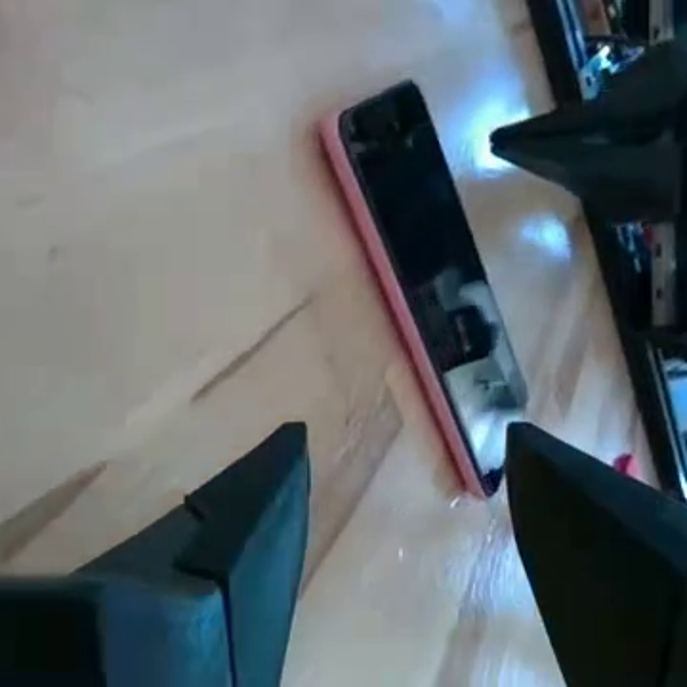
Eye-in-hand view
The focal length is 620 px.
How far to go forward till I'm level with the phone?
(A) 219 millimeters
(B) 49 millimeters
(C) 103 millimeters
(D) 464 millimeters
Answer: C
wrist cam says up or down from the gripper's centerline for the phone?
(A) down
(B) up
Answer: B
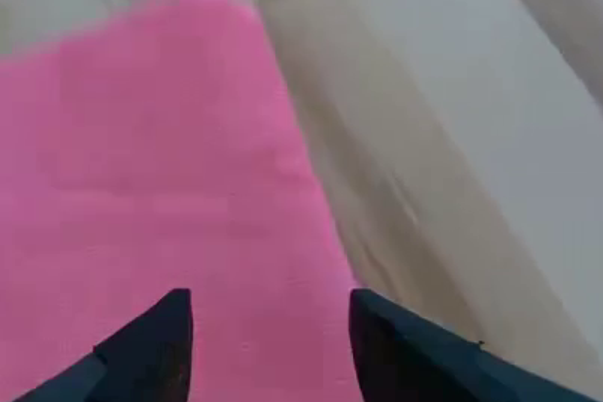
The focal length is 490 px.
How far to go forward till I'm level with the microfiber cloth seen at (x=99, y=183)?
(A) 56 millimeters
(B) 27 millimeters
Answer: A
wrist cam says up or down from the gripper's centerline for the microfiber cloth?
(A) down
(B) up
Answer: B
